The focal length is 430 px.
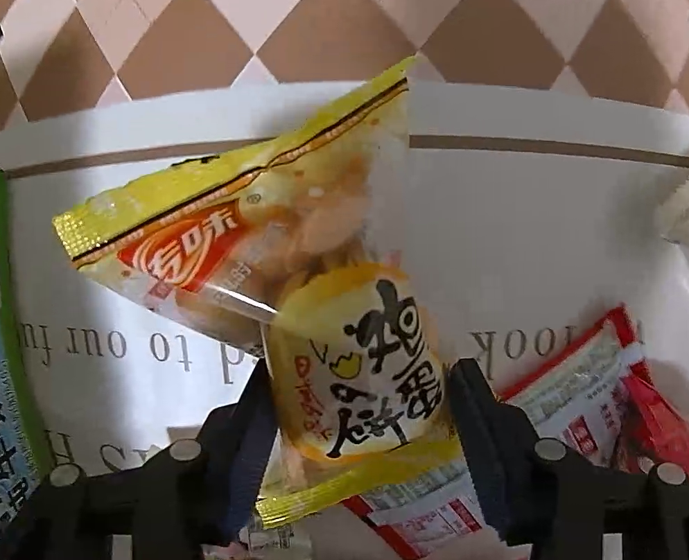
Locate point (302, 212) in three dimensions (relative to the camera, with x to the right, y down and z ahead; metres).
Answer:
(-0.009, -0.015, 0.095)

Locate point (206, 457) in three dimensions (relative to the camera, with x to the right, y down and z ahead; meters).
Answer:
(-0.027, 0.035, 0.076)

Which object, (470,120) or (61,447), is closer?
(470,120)

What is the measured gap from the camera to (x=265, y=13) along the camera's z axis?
128mm

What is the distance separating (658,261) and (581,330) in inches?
1.78

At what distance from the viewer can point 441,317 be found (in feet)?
0.469

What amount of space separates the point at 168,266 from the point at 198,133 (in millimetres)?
65

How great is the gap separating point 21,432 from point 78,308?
0.233ft

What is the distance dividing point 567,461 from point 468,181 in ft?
0.313

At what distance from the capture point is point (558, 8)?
12.3 centimetres

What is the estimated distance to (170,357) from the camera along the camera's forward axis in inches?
5.82

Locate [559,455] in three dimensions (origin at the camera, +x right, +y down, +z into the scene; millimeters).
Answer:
(41, 35, 71)

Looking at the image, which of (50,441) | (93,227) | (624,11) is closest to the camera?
(93,227)

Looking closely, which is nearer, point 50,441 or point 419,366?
point 419,366

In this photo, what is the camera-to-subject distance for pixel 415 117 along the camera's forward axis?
0.434ft

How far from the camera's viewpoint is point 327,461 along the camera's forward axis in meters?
0.101

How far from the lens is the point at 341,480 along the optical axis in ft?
0.377

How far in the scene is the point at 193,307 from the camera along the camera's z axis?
0.096 meters

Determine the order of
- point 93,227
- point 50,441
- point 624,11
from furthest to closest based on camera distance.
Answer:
1. point 50,441
2. point 624,11
3. point 93,227

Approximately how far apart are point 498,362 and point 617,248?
0.064 metres

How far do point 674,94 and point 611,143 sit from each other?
4.7cm

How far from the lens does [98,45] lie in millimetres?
130

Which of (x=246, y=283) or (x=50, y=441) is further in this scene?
(x=50, y=441)
